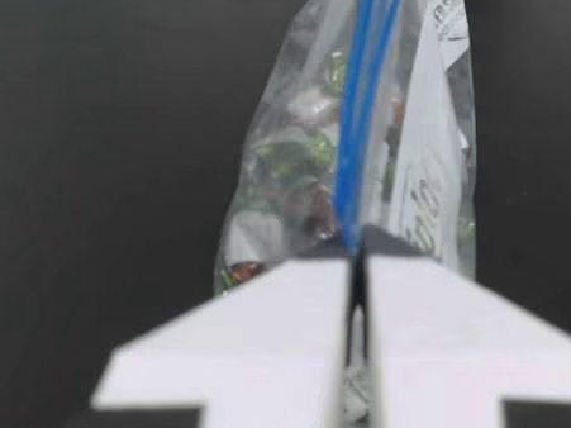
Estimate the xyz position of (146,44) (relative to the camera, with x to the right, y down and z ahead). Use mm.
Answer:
(-60, -73, 353)

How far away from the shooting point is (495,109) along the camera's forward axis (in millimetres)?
343

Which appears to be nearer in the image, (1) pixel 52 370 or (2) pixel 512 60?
(1) pixel 52 370

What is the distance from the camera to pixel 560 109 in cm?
34.3

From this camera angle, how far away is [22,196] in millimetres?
304

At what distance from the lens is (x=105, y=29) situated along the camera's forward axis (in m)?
0.358

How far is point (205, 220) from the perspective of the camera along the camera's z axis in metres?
0.298

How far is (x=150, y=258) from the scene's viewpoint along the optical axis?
0.945ft

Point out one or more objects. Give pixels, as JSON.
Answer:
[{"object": "bag", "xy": [420, 142]}]

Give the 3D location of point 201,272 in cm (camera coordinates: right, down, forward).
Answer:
(-2.9, 2.1, 28.5)

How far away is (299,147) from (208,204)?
0.045 m

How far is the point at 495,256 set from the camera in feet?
0.977

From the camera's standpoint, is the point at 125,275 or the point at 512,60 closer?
the point at 125,275

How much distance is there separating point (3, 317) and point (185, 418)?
229 millimetres

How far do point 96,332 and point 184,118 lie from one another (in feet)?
0.321

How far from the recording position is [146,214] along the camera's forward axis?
29.9 cm

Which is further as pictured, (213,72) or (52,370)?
(213,72)

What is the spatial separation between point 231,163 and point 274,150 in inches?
1.37
